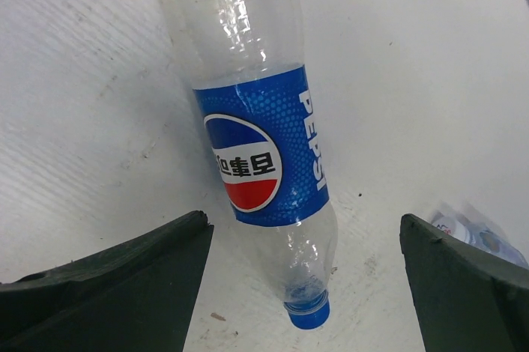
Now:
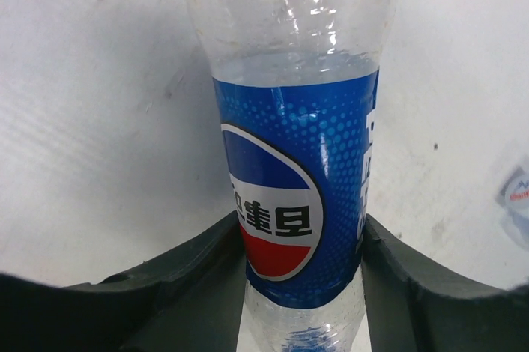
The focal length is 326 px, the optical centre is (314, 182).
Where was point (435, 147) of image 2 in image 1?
[360, 195]
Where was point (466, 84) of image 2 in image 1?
[380, 147]
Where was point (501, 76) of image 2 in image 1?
[409, 140]
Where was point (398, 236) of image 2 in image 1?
[335, 269]
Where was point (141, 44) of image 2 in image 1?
[127, 122]
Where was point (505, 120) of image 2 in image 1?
[418, 174]
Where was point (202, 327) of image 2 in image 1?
on the gripper
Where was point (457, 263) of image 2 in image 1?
[392, 295]
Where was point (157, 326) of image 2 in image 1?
on the gripper
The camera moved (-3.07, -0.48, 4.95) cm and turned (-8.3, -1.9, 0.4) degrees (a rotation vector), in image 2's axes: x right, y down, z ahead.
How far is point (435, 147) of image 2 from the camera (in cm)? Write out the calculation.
Match in image 1: (360, 195)
Lens distortion: small
Without the rotation = (360, 195) rotated by (8.3, 1.9, -0.4) degrees = (371, 147)
Disparity in x = 371 − 435 = -64 px
Pixels from centre = 371 − 314 = 57 px
Depth = (focal length × move right − pixels from centre × move ahead) / disparity = (326 × (-3.07) − 57 × 4.95) / (-64) = (-1000.82 − 282.15) / (-64) = -1282.97 / (-64) = 20.0 cm
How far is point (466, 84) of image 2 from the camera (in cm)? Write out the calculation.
Match in image 1: (380, 147)
Lens distortion: small
Without the rotation = (380, 147) rotated by (8.3, 1.9, -0.4) degrees = (393, 97)
Disparity in x = 393 − 466 = -73 px
Pixels from centre = 393 − 314 = 79 px
Depth = (focal length × move right − pixels from centre × move ahead) / disparity = (326 × (-3.07) − 79 × 4.95) / (-73) = (-1000.82 − 391.05) / (-73) = -1391.87 / (-73) = 19.1 cm
